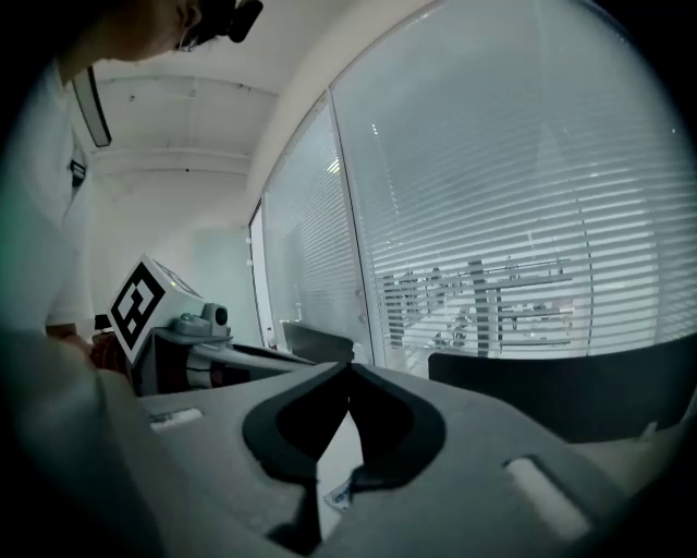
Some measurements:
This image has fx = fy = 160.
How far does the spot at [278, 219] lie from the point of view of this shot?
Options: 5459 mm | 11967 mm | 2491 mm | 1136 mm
1136 mm
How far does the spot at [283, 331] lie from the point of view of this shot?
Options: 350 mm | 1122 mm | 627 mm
1122 mm
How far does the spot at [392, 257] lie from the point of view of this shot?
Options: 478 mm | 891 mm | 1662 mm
478 mm
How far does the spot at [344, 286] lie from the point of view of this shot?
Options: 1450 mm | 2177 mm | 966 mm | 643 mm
643 mm
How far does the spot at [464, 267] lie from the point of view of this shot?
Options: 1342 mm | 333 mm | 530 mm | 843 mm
333 mm
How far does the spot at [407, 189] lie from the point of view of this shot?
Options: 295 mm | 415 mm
415 mm
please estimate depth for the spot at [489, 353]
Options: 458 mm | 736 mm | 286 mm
286 mm
